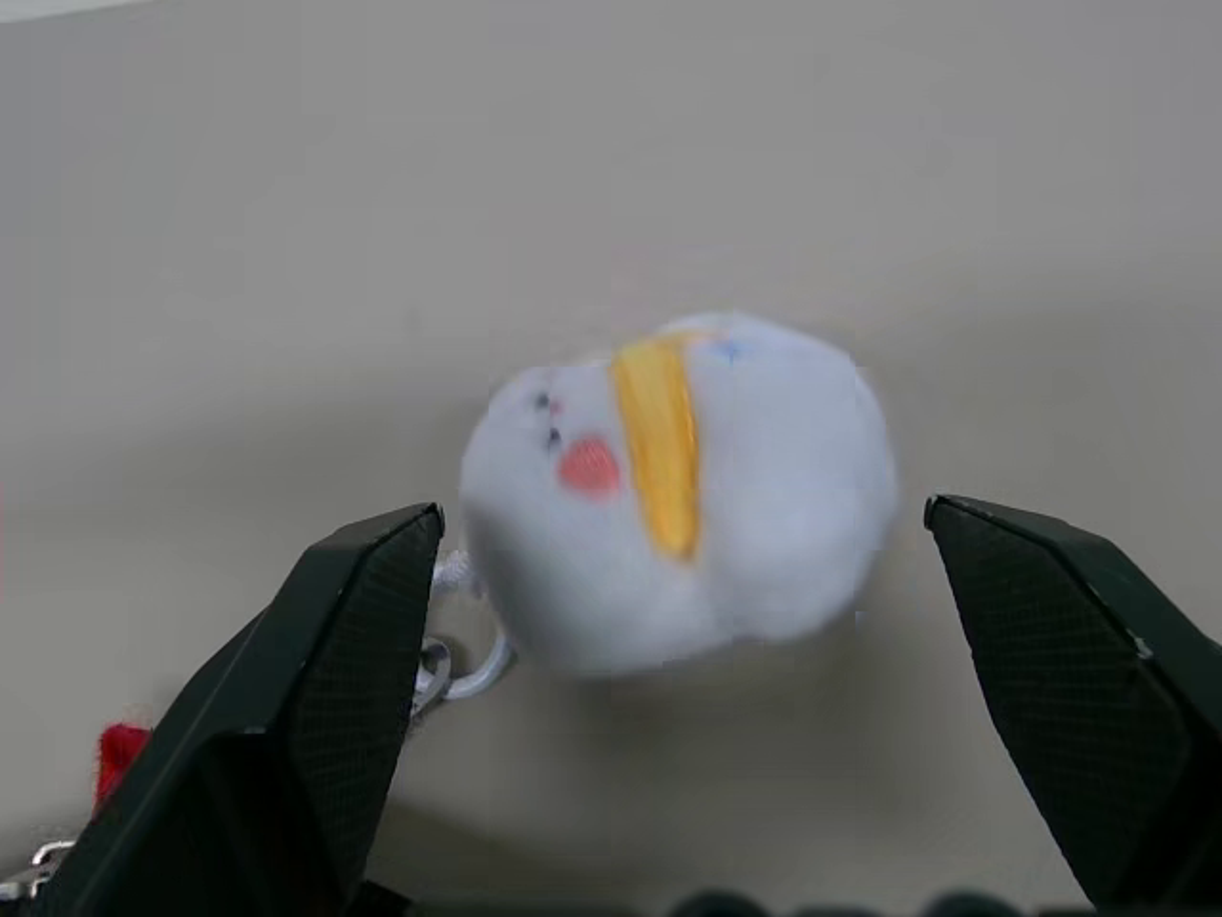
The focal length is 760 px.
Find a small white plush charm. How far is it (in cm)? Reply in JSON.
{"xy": [680, 495], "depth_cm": 10.5}
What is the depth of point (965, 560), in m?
0.10
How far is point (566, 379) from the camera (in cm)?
11.8
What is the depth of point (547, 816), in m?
0.11
